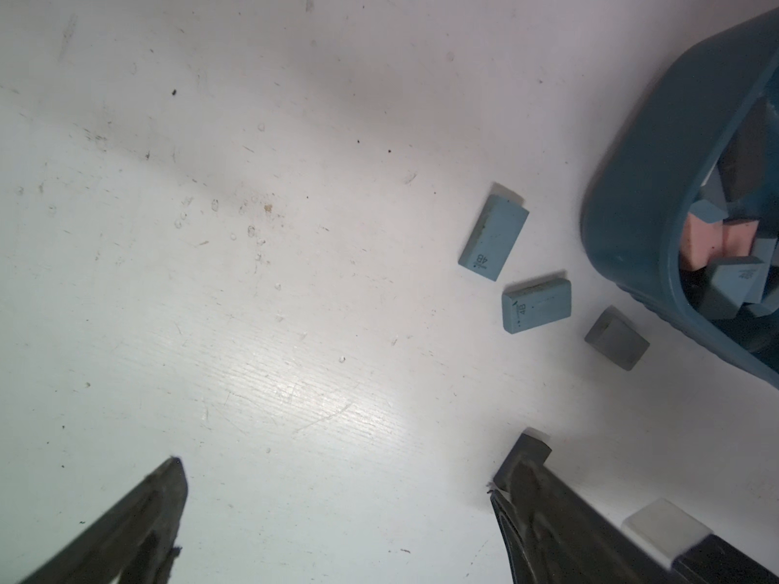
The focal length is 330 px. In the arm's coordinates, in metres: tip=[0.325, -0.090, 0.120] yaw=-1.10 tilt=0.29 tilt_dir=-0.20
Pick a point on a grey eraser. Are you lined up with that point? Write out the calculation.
Grey eraser: pixel (614, 337)
Where the gripper would land: (318, 329)
Error right in the image ≈ 0.209 m
Error up in the image ≈ -0.019 m
Image right, in the arm's axes = (cos(yaw), sin(yaw)) = (cos(-1.10), sin(-1.10)) = (0.454, -0.891)
Image up, in the arm's axes = (-sin(yaw), cos(yaw)) = (0.891, 0.454)
Move = error right × image right + error up × image up = 0.209 × (0.454, -0.891) + (-0.019) × (0.891, 0.454) = (0.078, -0.195) m
Goal = tip + move = (0.325, -0.090) + (0.078, -0.195) = (0.403, -0.285) m
Length of the move = √(0.078² + (-0.195)²) = 0.210 m
Lined up (within 0.02 m)? 0.210 ≥ 0.02, so no
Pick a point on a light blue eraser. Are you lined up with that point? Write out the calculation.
Light blue eraser: pixel (731, 272)
Where the gripper would land: (318, 329)
Error right in the image ≈ 0.276 m
Error up in the image ≈ 0.026 m
Image right, in the arm's axes = (cos(yaw), sin(yaw)) = (cos(-1.10), sin(-1.10)) = (0.454, -0.891)
Image up, in the arm's axes = (-sin(yaw), cos(yaw)) = (0.891, 0.454)
Move = error right × image right + error up × image up = 0.276 × (0.454, -0.891) + 0.026 × (0.891, 0.454) = (0.148, -0.234) m
Goal = tip + move = (0.325, -0.090) + (0.148, -0.234) = (0.473, -0.324) m
Length of the move = √(0.148² + (-0.234)²) = 0.277 m
Lined up (within 0.02 m)? 0.277 ≥ 0.02, so no
